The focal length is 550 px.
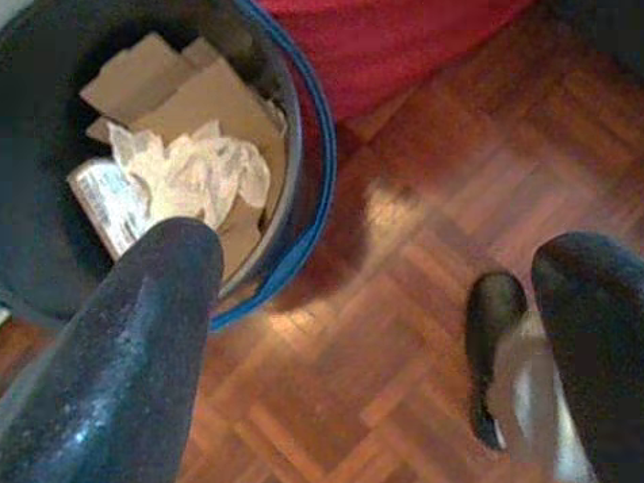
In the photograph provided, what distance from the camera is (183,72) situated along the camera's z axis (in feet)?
1.761

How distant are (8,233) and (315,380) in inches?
14.47

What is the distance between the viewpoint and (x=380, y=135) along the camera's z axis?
671 mm

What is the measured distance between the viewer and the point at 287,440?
671 millimetres

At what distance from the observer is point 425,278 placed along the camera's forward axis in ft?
2.133

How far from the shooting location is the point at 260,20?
1.388 ft

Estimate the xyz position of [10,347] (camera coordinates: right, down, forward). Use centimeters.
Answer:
(-41.2, 13.9, 73.7)

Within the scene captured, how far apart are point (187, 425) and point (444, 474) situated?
624mm

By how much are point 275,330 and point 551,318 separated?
23.67 inches

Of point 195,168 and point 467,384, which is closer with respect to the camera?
point 195,168

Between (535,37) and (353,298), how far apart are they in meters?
0.384

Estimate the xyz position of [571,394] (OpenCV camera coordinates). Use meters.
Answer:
(0.041, 0.025, 0.089)

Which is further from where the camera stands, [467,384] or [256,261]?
[467,384]

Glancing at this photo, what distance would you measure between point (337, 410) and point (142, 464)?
0.624 metres

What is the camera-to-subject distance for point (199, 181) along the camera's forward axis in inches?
21.62

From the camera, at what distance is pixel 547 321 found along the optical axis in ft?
0.321

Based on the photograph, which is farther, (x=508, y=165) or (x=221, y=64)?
(x=508, y=165)

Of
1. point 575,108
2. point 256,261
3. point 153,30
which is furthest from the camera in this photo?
point 575,108

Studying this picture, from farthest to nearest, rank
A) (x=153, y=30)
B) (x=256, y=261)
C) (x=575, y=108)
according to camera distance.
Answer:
(x=575, y=108)
(x=153, y=30)
(x=256, y=261)

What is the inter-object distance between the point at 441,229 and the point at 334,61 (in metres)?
0.237

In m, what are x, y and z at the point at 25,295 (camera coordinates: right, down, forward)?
(-0.238, 0.043, 0.445)

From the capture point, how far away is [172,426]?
72mm

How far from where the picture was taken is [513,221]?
634 mm
